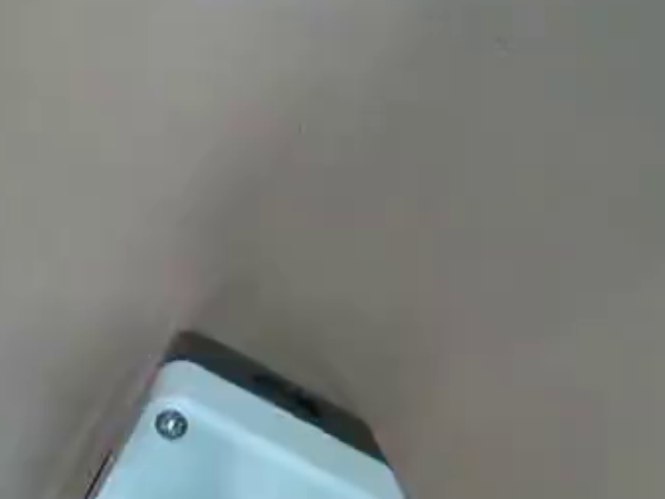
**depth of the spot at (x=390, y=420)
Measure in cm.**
24.0

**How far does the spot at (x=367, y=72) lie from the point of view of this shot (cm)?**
22.7

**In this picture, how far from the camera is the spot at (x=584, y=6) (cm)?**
23.2

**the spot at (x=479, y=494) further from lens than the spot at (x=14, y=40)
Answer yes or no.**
yes

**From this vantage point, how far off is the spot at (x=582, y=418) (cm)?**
24.7

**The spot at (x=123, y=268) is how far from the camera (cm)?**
22.5

